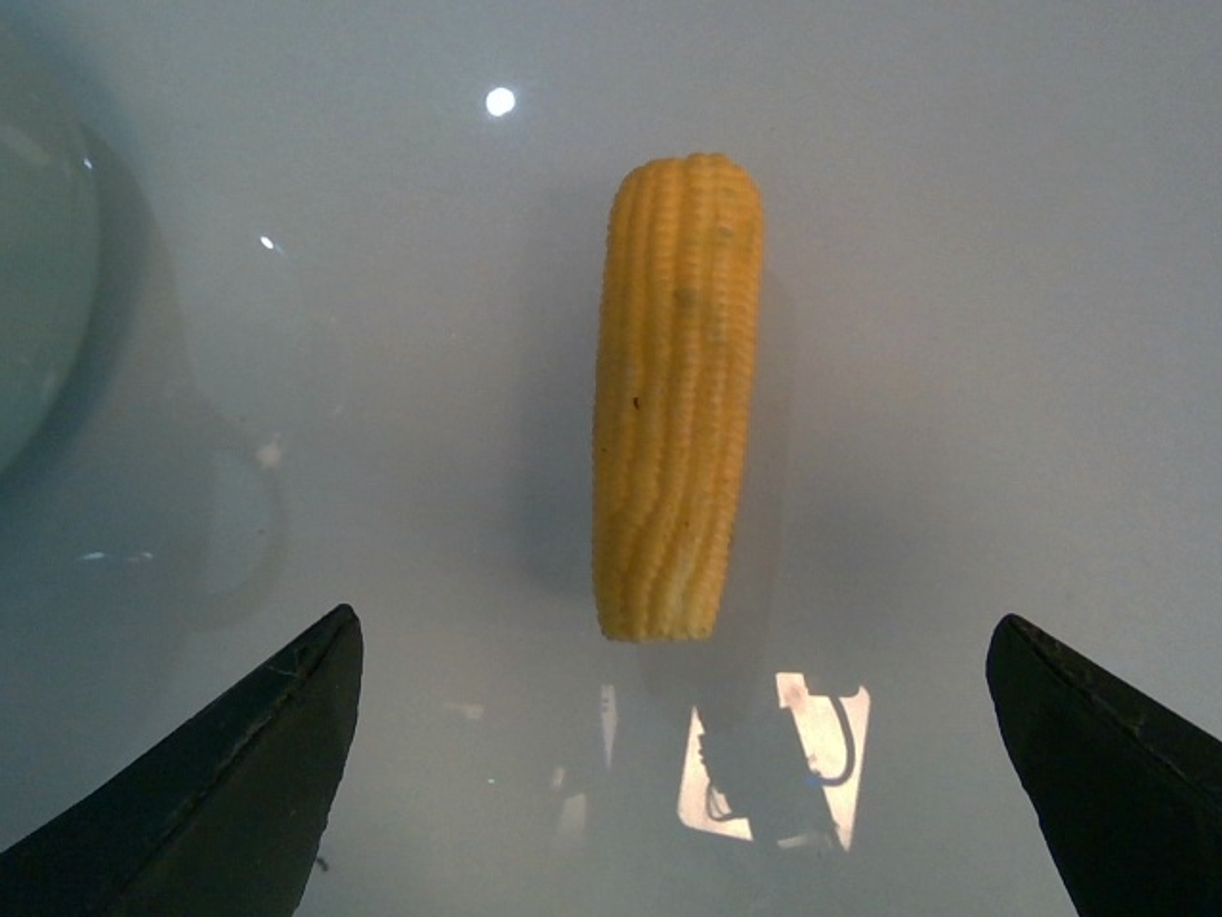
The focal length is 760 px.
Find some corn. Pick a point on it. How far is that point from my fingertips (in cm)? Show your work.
Where the fingertips would meet: at (671, 638), depth ≈ 10.0 cm
Corn: at (684, 237), depth ≈ 21.4 cm
Forward = object depth − fingertip depth = 21.4 − 10.0 = 11.4 cm
Right of the fingertips ≈ 1.3 cm
Down from the fingertips ≈ -8.7 cm
Straight-line distance = √(forward² + right² + down²) = √(11.4² + 1.3² + (-8.7)²) = 14.4 cm
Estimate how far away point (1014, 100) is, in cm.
27.8
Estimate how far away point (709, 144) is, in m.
0.29
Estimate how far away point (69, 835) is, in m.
0.06
